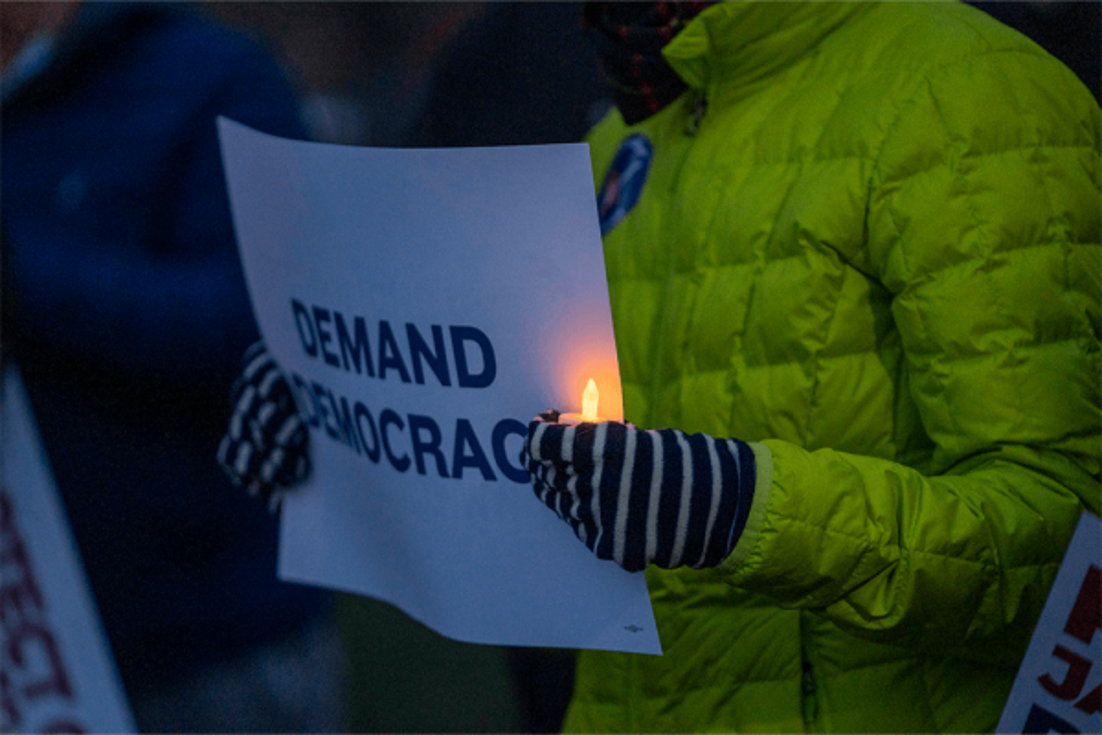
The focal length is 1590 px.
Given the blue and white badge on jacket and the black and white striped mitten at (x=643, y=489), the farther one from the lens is the blue and white badge on jacket.
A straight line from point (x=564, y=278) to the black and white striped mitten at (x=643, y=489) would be 5.6 inches long.
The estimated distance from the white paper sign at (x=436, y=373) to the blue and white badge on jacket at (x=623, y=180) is 8.3 inches.
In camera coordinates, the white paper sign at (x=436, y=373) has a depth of 36.9 inches.
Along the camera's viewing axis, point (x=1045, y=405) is 32.6 inches out.
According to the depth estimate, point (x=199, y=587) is 56.5 inches from the camera.
